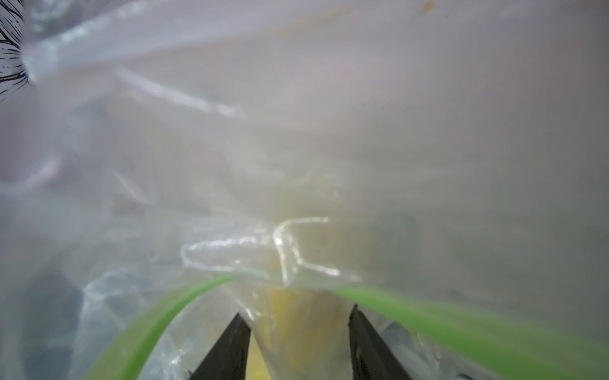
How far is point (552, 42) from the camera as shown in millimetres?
95

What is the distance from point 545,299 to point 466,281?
0.029 meters

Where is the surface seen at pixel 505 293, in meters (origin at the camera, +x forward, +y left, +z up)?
(0.106, -0.103, -0.044)

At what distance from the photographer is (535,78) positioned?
0.098m

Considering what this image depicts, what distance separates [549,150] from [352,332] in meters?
0.116

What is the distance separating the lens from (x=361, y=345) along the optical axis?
0.243ft

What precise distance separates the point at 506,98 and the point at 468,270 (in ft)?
0.274

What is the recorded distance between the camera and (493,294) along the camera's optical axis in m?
0.109

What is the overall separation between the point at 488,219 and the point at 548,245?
23 millimetres

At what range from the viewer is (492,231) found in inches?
4.30

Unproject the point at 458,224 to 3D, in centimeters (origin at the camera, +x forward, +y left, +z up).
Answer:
(11.8, -8.9, -1.3)

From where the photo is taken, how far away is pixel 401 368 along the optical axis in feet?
0.208

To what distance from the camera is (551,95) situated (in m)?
0.096

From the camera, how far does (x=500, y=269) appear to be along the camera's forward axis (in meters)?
0.107

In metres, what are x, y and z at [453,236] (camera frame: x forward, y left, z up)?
(0.119, -0.087, -0.020)

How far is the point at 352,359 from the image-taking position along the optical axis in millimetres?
86
